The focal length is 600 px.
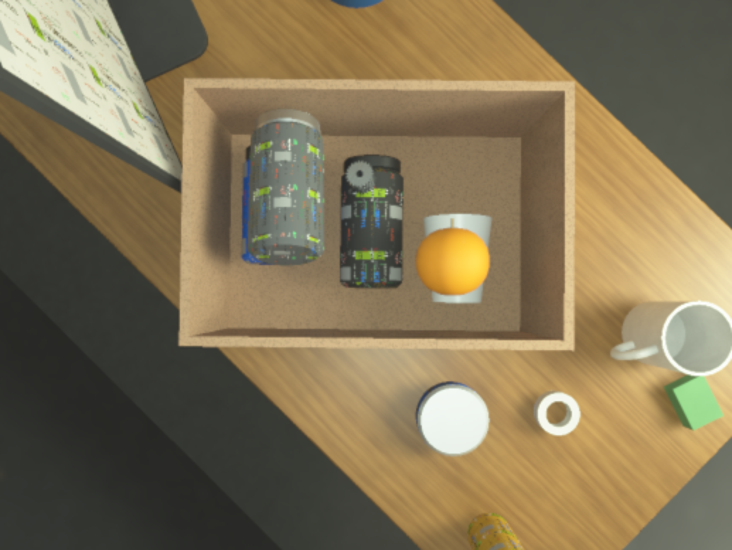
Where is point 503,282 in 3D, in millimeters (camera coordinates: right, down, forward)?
(171, 10, 745)

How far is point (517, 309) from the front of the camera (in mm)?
744

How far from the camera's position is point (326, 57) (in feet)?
2.493

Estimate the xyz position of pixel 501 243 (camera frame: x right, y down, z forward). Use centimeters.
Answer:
(16.9, -4.0, 74.7)

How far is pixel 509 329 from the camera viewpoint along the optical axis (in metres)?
0.743

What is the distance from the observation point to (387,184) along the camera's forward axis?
26.77 inches

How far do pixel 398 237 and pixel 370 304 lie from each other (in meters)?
0.101

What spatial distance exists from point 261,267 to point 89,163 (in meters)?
0.253

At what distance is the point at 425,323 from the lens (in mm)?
743

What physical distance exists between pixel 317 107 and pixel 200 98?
0.121 metres

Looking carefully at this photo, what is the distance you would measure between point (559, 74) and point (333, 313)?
1.356ft

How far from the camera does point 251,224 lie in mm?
603

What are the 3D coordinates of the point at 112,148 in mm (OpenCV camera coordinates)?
(-192, -96, 455)

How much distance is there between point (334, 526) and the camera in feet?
4.374

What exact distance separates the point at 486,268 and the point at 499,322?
150 millimetres

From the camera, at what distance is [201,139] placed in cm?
61.7

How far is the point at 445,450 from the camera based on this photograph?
2.314 ft

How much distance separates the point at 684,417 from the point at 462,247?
373mm
